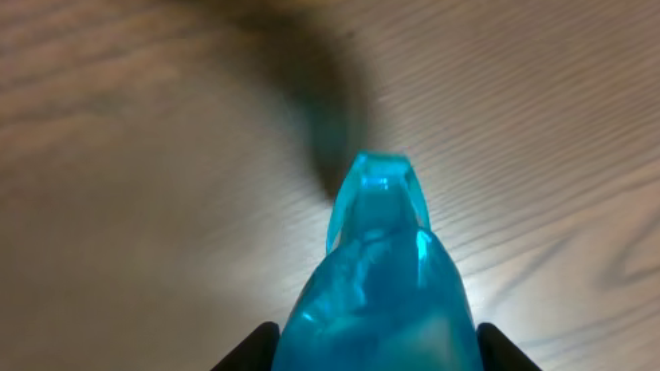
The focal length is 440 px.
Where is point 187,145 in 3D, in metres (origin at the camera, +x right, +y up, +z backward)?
(-0.070, 0.020, -0.224)

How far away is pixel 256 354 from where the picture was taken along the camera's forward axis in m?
0.079

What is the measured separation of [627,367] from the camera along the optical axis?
0.288 m

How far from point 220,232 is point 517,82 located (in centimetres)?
17.8

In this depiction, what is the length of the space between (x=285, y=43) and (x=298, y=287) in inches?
5.19

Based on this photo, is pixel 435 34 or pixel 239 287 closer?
pixel 435 34

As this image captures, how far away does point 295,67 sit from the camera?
0.712 feet

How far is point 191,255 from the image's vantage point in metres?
0.240

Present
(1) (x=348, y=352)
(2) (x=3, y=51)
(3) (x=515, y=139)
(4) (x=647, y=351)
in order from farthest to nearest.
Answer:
(4) (x=647, y=351), (3) (x=515, y=139), (2) (x=3, y=51), (1) (x=348, y=352)

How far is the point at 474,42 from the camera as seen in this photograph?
219 mm

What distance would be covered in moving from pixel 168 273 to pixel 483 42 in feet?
0.679

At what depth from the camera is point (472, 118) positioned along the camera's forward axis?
9.07 inches

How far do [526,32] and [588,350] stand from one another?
21.7 cm

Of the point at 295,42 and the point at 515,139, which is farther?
the point at 515,139

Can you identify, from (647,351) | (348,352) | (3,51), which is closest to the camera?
(348,352)

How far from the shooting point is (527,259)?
0.844 ft

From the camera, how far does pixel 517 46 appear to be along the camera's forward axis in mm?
221

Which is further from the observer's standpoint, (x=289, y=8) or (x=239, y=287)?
(x=239, y=287)

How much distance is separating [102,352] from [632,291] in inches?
12.99

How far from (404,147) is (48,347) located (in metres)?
0.222

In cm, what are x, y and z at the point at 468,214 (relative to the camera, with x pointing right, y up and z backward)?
(8.1, -1.7, -24.6)

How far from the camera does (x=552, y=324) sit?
0.272 m

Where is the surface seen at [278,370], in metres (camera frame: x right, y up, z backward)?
(-0.009, -0.032, -0.075)
